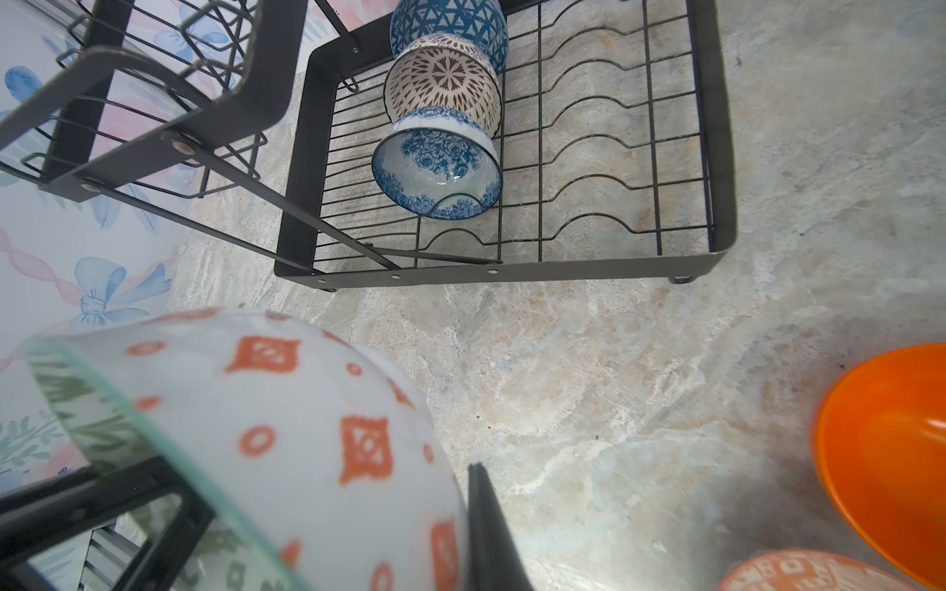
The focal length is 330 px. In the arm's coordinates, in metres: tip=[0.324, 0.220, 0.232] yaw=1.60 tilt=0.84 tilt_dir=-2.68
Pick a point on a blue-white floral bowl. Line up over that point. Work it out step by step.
Blue-white floral bowl: pixel (435, 163)
Going straight down, the gripper lands at: (551, 424)
Offset right in the picture ≈ -0.087 m
Offset up in the picture ≈ 0.239 m
Picture right, in the arm's axes = (cos(yaw), sin(yaw)) = (cos(1.60), sin(1.60)) = (-0.029, 1.000)
Picture up, in the arm's axes = (-sin(yaw), cos(yaw)) = (-1.000, -0.029)
Move = offset right · picture right + offset up · picture up = -0.087 · (-0.029, 1.000) + 0.239 · (-1.000, -0.029) = (-0.236, -0.094) m
New position = tip + move = (0.324, 0.220) + (-0.236, -0.094) = (0.088, 0.126) m
Length of the move = √((-0.236)² + (-0.094)²) = 0.254 m
Already lined up (within 0.02 m)? 0.254 ≥ 0.02, so no
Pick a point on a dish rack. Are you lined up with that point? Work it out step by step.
Dish rack: pixel (612, 140)
Going straight down, the gripper lands at: (551, 424)
Offset right in the picture ≈ 0.076 m
Offset up in the picture ≈ 0.224 m
Picture right, in the arm's axes = (cos(yaw), sin(yaw)) = (cos(1.60), sin(1.60)) = (-0.029, 1.000)
Picture up, in the arm's axes = (-sin(yaw), cos(yaw)) = (-1.000, -0.029)
Move = offset right · picture right + offset up · picture up = 0.076 · (-0.029, 1.000) + 0.224 · (-1.000, -0.029) = (-0.226, 0.070) m
New position = tip + move = (0.324, 0.220) + (-0.226, 0.070) = (0.098, 0.290) m
Length of the move = √((-0.226)² + 0.070²) = 0.237 m
Lined up (within 0.02 m)? 0.237 ≥ 0.02, so no
